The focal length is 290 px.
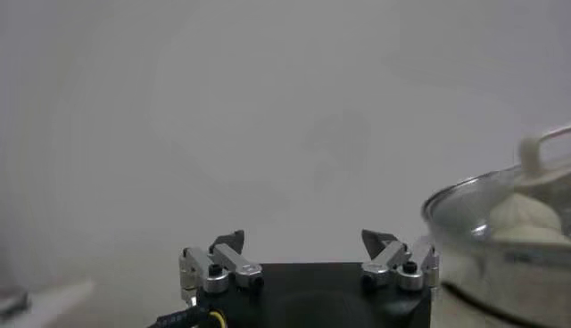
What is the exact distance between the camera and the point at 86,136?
622 mm

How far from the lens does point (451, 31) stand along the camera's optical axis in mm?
629

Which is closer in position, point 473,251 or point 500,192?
point 473,251

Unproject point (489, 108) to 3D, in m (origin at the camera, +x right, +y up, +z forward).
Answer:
(0.444, 0.129, 0.641)

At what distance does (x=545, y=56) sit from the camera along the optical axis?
0.642 metres

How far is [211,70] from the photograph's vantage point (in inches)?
24.47

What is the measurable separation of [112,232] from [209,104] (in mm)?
343

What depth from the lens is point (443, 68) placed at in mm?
633

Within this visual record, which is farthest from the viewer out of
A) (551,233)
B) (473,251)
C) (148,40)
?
(148,40)

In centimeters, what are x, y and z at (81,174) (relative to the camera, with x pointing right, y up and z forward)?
(-44.4, -1.6, 62.3)

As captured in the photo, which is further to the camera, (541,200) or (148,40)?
(148,40)

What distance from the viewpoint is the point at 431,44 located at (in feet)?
2.061

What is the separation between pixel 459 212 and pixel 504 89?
0.420 meters

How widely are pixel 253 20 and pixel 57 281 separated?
0.695m

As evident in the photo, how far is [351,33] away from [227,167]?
0.387m

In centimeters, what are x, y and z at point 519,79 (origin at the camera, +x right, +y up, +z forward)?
(51.2, 19.2, 64.1)

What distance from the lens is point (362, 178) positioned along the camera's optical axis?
63.4 centimetres

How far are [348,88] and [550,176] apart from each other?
374mm

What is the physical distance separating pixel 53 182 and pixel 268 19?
575 millimetres

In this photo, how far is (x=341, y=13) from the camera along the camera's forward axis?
0.614 metres

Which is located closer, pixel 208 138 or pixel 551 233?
pixel 551 233

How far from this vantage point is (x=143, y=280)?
2.053 ft

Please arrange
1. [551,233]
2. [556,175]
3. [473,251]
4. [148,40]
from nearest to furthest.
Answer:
[473,251]
[551,233]
[556,175]
[148,40]
